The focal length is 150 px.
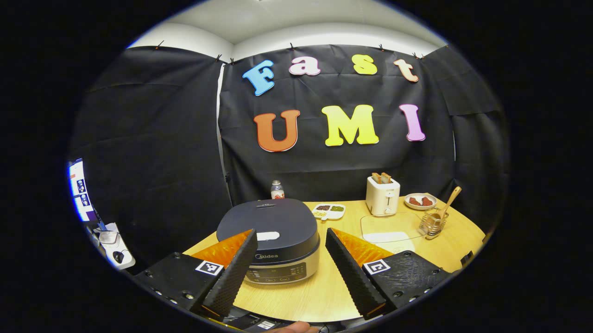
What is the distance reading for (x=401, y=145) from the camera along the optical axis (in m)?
0.73

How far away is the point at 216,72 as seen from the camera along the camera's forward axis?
807 mm

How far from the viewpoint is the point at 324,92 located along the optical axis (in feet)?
2.61

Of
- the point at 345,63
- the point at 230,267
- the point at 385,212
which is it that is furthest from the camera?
the point at 345,63

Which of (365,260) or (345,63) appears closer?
(365,260)

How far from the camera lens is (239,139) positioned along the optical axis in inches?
36.49

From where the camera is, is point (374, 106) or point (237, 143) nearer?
point (374, 106)

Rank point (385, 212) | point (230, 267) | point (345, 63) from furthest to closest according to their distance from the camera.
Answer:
point (345, 63), point (385, 212), point (230, 267)

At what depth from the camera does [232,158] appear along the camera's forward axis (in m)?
0.96

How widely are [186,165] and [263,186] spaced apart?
0.53m

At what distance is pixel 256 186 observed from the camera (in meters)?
0.96

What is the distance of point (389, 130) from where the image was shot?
2.426ft

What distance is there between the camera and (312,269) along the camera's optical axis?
239mm

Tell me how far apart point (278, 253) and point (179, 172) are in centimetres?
84.7

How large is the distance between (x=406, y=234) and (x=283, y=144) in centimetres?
81.7

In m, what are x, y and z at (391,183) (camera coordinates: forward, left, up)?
(0.528, -0.403, -0.073)

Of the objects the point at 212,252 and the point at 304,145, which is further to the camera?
the point at 304,145

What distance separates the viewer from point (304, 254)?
210 millimetres

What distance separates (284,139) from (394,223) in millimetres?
771

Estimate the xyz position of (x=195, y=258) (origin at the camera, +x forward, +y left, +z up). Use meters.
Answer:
(0.063, 0.067, -0.069)

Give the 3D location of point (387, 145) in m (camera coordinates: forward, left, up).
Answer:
(0.759, -0.553, 0.155)

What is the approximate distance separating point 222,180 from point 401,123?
1291 mm

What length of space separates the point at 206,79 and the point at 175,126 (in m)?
0.48
